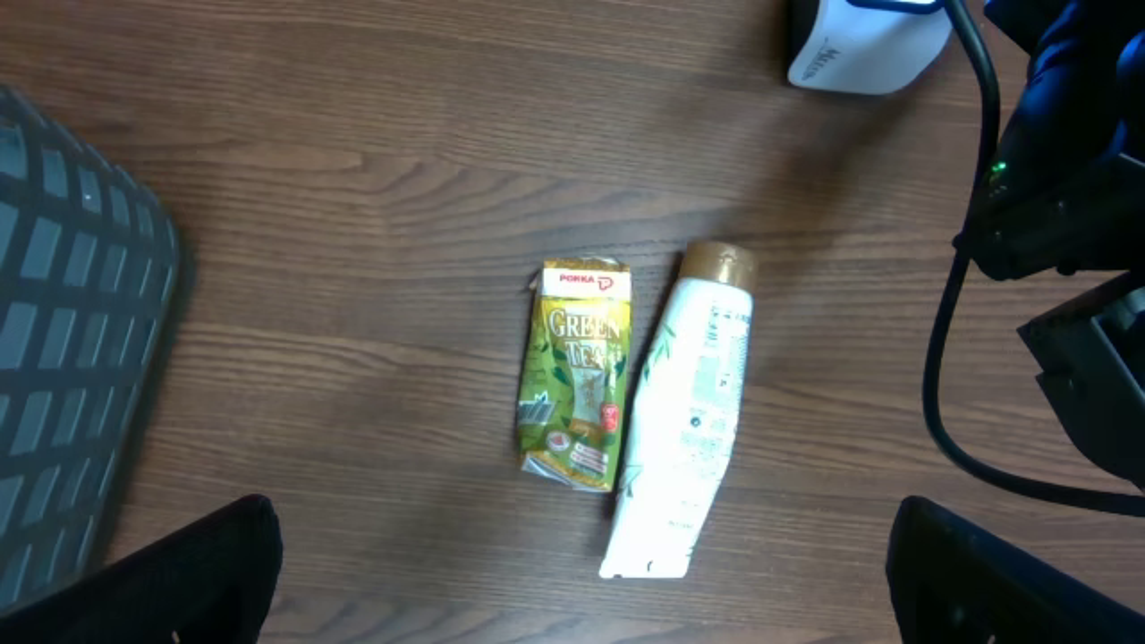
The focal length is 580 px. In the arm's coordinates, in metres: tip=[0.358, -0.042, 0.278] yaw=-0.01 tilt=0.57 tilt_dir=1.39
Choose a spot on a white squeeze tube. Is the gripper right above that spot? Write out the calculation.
White squeeze tube: at (689, 385)
Going straight down, the gripper lands at: (525, 424)
Offset right in the image ≈ 0.098 m
Offset up in the image ≈ 0.024 m
Image right, in the arm's axes = (cos(yaw), sin(yaw)) = (cos(-0.01), sin(-0.01)) = (1.000, -0.010)
Image up, in the arm's axes = (-sin(yaw), cos(yaw)) = (0.010, 1.000)
Move = offset right × image right + offset up × image up = 0.098 × (1.000, -0.010) + 0.024 × (0.010, 1.000) = (0.098, 0.023) m
Goal = tip + move = (0.358, -0.042) + (0.098, 0.023) = (0.456, -0.019) m
Length of the move = √(0.098² + 0.023²) = 0.101 m
Lined up (within 0.02 m)? 0.101 ≥ 0.02, so no
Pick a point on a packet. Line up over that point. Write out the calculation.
Packet: at (575, 374)
Going straight down, the gripper lands at: (525, 424)
Offset right in the image ≈ 0.028 m
Offset up in the image ≈ 0.030 m
Image right, in the arm's axes = (cos(yaw), sin(yaw)) = (cos(-0.01), sin(-0.01)) = (1.000, -0.010)
Image up, in the arm's axes = (-sin(yaw), cos(yaw)) = (0.010, 1.000)
Move = offset right × image right + offset up × image up = 0.028 × (1.000, -0.010) + 0.030 × (0.010, 1.000) = (0.028, 0.030) m
Goal = tip + move = (0.358, -0.042) + (0.028, 0.030) = (0.386, -0.012) m
Length of the move = √(0.028² + 0.030²) = 0.041 m
Lined up to begin with (within 0.02 m)? 0.041 ≥ 0.02, so no
